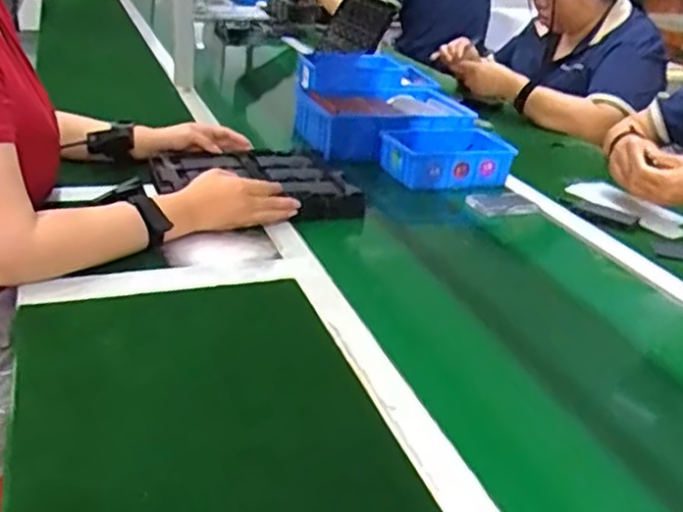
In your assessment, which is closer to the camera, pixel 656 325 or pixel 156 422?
pixel 156 422

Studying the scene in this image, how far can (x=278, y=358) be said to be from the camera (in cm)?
66.5

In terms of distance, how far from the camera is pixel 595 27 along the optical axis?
167.1 centimetres

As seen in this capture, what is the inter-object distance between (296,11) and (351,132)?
1.446 m

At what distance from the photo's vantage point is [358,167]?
1.137 metres

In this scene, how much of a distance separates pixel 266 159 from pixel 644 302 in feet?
2.727

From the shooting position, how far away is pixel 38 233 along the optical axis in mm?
759

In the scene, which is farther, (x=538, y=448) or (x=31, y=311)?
(x=538, y=448)

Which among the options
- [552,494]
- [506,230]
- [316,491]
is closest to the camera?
[316,491]

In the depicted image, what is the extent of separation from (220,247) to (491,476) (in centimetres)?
58.9

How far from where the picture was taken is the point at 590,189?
4.099ft

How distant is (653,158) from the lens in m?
1.121

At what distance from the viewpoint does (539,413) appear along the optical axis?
119.6cm

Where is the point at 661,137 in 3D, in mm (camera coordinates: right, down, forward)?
(639, -236, 1442)

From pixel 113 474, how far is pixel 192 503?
0.211 feet

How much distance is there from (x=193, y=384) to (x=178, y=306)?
15.7cm

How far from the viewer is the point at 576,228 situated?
1.073 m

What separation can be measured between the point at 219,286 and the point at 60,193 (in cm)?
32.3

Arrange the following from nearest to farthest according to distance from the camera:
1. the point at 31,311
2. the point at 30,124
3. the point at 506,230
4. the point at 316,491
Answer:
the point at 316,491, the point at 31,311, the point at 30,124, the point at 506,230

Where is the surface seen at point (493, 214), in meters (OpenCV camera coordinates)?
(0.237, -0.065, 1.122)

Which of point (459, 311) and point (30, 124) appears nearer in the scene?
point (30, 124)

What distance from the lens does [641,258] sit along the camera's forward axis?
0.989 meters

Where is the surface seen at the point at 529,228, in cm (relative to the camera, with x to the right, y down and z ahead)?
(36.5, -5.4, 139.4)
